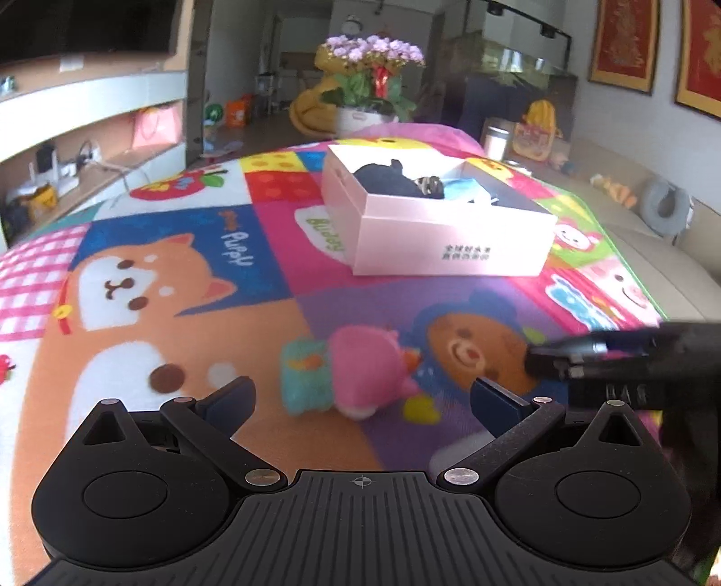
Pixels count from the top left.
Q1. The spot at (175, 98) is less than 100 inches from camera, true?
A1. yes

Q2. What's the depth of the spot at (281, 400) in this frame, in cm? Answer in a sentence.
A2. The spot at (281, 400) sits 16.1 centimetres from the camera.

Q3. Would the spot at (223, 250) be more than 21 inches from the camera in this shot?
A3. no

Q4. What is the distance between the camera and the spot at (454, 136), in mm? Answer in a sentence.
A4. Measured from the camera, the spot at (454, 136) is 795 millimetres away.

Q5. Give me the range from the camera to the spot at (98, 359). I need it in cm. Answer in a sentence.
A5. The camera sees the spot at (98, 359) at a depth of 15.4 centimetres.

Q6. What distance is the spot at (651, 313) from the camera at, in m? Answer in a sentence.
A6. Looking through the camera, the spot at (651, 313) is about 0.332 metres away.

